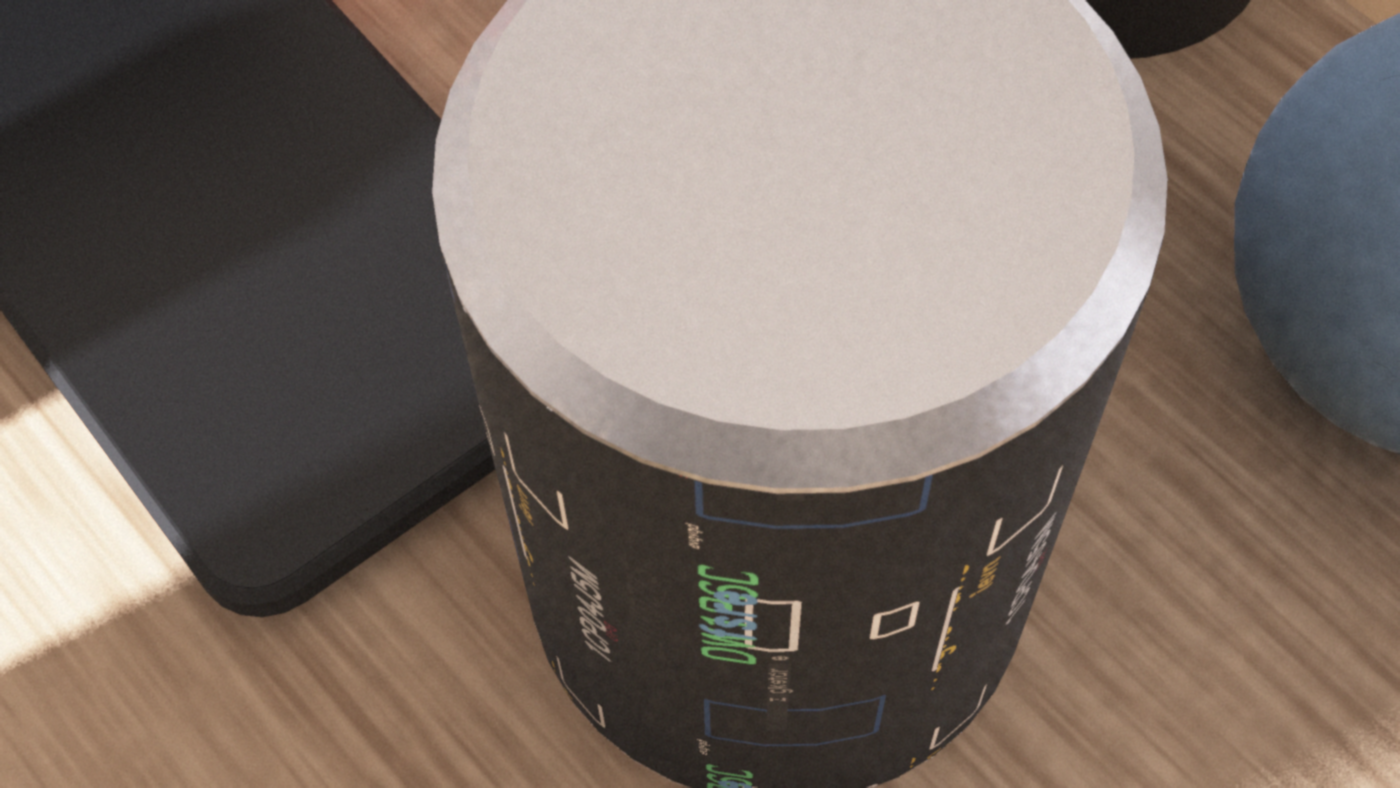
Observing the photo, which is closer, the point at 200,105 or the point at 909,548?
the point at 909,548

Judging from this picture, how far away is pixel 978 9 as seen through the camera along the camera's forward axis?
194 millimetres

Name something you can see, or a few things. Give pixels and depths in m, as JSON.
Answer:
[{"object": "can", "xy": [792, 351], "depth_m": 0.175}]

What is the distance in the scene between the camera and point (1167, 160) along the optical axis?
1.044ft

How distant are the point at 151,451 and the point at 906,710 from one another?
124 mm

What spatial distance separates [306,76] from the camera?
0.32 m

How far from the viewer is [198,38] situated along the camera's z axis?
32.4cm

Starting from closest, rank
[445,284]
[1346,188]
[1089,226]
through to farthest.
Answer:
[1089,226], [1346,188], [445,284]

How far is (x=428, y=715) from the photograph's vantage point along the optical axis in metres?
0.27

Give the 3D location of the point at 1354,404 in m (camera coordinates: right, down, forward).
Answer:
(0.091, 0.001, 0.261)

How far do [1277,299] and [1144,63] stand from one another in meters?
0.08

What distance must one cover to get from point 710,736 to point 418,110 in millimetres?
128

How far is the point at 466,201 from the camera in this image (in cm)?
18.4

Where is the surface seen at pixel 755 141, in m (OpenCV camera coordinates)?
(0.005, -0.025, 0.187)

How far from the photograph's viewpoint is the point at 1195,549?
0.28m

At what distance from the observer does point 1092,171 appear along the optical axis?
0.18 meters

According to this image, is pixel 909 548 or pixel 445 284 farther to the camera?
pixel 445 284
